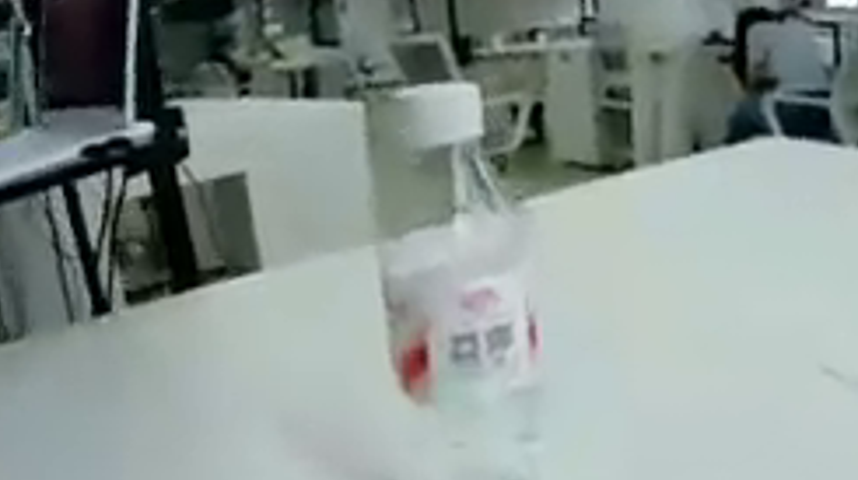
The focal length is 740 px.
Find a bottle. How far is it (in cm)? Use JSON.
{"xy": [450, 232], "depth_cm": 26.1}
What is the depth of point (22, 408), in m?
0.448
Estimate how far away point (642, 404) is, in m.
0.367
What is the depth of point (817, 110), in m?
2.614
